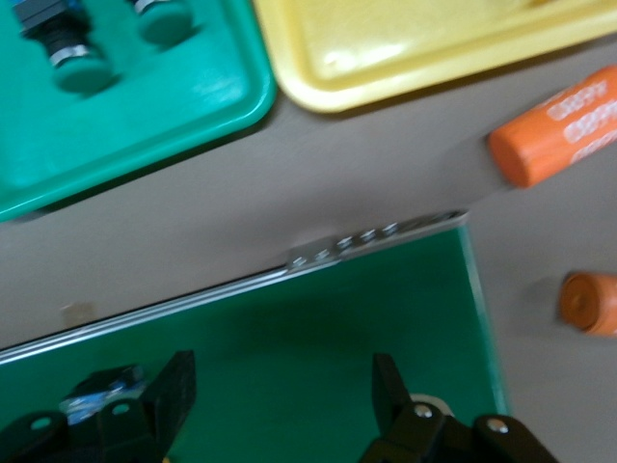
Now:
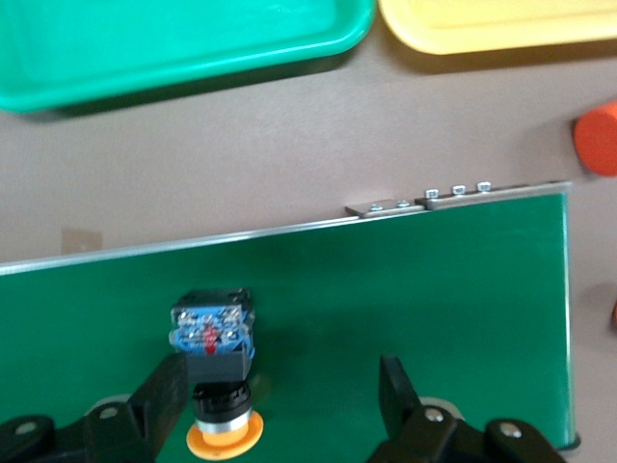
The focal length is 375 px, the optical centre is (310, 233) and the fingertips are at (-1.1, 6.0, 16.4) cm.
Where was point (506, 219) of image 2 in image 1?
[412, 258]
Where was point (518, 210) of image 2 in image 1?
[421, 249]
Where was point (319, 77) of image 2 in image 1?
[246, 141]
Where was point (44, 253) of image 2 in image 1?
[48, 328]
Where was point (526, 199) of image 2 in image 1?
[426, 238]
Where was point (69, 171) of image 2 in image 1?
[56, 257]
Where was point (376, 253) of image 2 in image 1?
[304, 303]
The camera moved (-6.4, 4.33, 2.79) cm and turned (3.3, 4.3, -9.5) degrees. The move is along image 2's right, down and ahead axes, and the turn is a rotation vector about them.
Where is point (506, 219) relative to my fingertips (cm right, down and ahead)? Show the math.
Same point in image 1: (412, 258)
Lens distortion: small
With the camera's turn undone = (412, 258) rotated by (-3.3, -4.3, 9.5) degrees = (376, 293)
Shift in x = 376 - 506 = -130 px
Pixels from centre = 376 - 310 = 66 px
Depth = (focal length * move right - pixels from centre * move ahead) / shift = (375 * (-6.4) - 66 * 2.79) / (-130) = (-2400 - 184.14) / (-130) = -2584.14 / (-130) = 19.9 cm
Right of the camera = (x - centre x) * depth / focal length = (506 - 310) * 19.9 / 375 = 10.4 cm
Down from the camera = (y - centre y) * depth / focal length = (219 - 233) * 19.9 / 375 = -0.7 cm
Offset = (right, down, depth) - fingertips = (10.4, -0.7, 19.9) - (-1.1, 6.0, 16.4) = (11.5, -6.7, 3.5) cm
Between the fingers? no
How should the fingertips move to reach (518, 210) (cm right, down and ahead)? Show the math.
Same point in image 1: (421, 249)
Lens distortion: small
With the camera's turn undone = (421, 249) rotated by (-3.3, -4.3, 9.5) degrees = (386, 286)
Shift in x = 386 - 518 = -132 px
Pixels from centre = 386 - 310 = 76 px
Depth = (focal length * move right - pixels from centre * move ahead) / shift = (375 * (-6.4) - 76 * 2.79) / (-132) = (-2400 - 212.04) / (-132) = -2612.04 / (-132) = 19.8 cm
Right of the camera = (x - centre x) * depth / focal length = (518 - 310) * 19.8 / 375 = 11.0 cm
Down from the camera = (y - centre y) * depth / focal length = (210 - 233) * 19.8 / 375 = -1.2 cm
Offset = (right, down, depth) - fingertips = (11.0, -1.2, 19.8) - (-1.1, 6.0, 16.4) = (12.1, -7.2, 3.4) cm
Between the fingers? no
